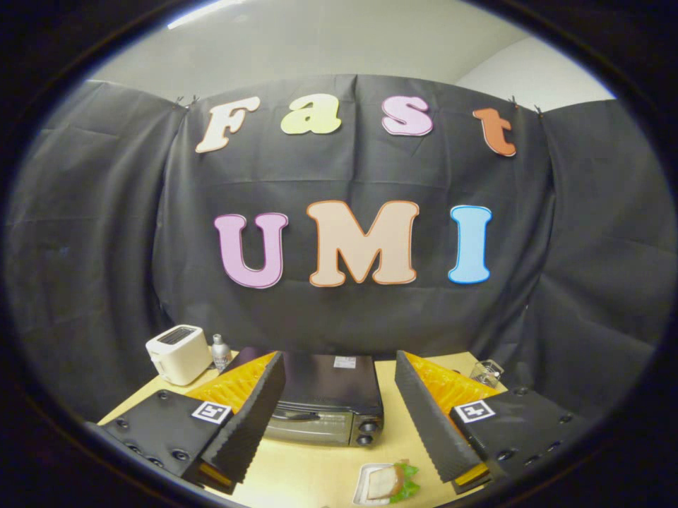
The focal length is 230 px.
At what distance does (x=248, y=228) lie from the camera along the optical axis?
0.766 metres

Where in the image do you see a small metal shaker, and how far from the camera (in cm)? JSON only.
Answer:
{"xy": [219, 352], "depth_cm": 55.7}

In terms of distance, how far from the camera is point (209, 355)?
0.638 metres

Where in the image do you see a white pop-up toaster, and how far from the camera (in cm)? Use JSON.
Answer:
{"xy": [178, 353], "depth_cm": 49.4}

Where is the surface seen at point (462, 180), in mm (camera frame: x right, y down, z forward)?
(423, -299, 684)

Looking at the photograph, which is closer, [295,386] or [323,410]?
[323,410]

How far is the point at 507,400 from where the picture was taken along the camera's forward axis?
53mm

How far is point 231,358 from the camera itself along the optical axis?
58.1cm

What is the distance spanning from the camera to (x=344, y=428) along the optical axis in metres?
0.298

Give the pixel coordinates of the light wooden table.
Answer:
[320,473]

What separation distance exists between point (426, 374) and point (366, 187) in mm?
686

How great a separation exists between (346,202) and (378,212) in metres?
0.107

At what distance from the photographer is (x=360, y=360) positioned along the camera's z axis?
18.84 inches

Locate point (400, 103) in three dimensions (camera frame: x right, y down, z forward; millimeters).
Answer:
(222, -653, 666)

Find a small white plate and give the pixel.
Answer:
(364, 487)

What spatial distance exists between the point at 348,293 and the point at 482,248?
50.6cm

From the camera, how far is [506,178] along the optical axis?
26.28 inches

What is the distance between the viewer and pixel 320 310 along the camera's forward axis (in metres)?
0.768

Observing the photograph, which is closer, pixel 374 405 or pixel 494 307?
pixel 374 405

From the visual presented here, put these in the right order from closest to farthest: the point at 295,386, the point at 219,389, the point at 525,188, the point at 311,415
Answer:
the point at 219,389
the point at 311,415
the point at 295,386
the point at 525,188

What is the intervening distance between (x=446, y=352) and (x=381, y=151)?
879 mm

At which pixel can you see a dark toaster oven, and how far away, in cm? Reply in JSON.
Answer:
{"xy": [329, 402], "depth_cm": 32.6}
